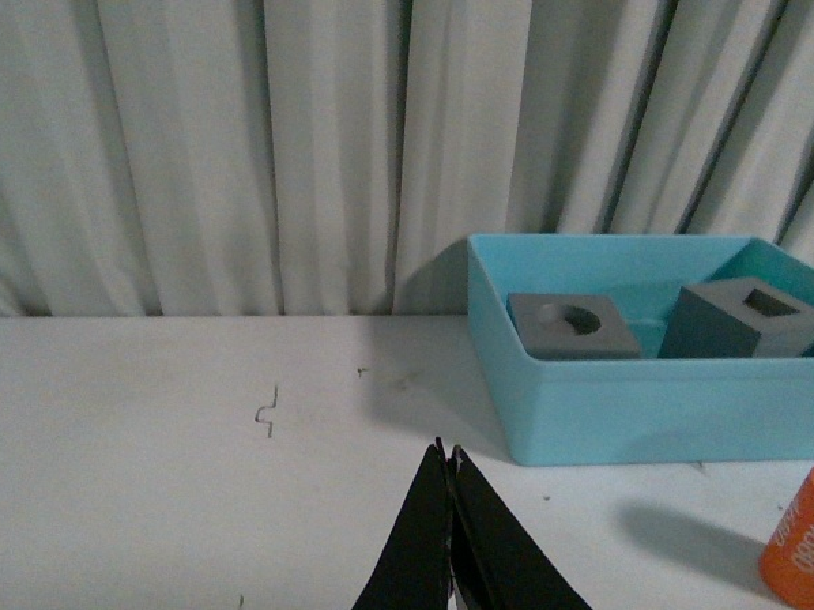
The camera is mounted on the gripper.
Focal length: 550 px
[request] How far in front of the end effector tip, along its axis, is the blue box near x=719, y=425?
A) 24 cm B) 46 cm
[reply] A)
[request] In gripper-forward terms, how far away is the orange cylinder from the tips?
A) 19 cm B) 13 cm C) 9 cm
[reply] B)
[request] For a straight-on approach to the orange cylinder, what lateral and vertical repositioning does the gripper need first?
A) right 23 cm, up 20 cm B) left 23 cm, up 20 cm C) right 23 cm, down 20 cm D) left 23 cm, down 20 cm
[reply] C)
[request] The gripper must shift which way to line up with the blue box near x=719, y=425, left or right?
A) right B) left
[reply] A)
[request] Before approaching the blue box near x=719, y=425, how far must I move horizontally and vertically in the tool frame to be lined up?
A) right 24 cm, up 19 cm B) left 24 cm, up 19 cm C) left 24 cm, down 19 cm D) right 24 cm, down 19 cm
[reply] D)
